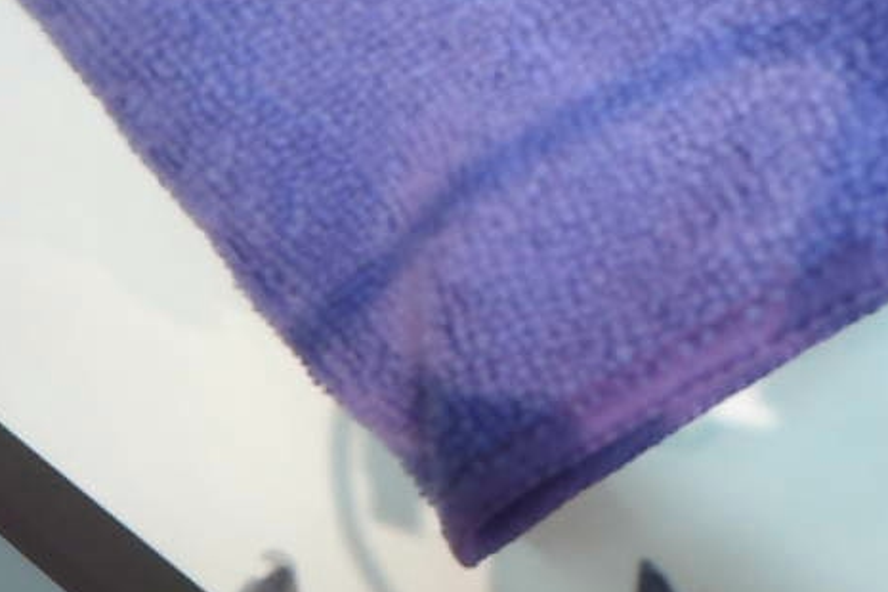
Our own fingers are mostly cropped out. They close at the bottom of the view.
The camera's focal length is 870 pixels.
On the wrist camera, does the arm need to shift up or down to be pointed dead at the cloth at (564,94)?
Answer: up
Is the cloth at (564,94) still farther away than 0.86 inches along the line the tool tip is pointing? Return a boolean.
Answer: true
